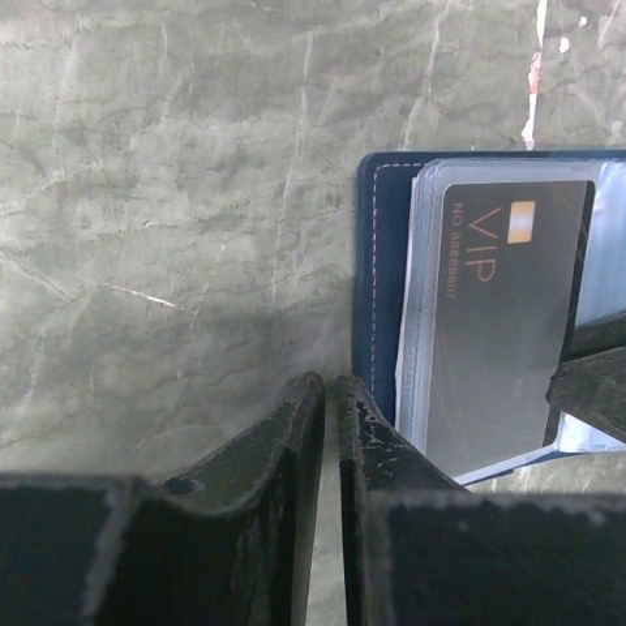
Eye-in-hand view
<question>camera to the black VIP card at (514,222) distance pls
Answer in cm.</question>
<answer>14.9 cm</answer>
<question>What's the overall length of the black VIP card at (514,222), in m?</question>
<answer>0.085 m</answer>
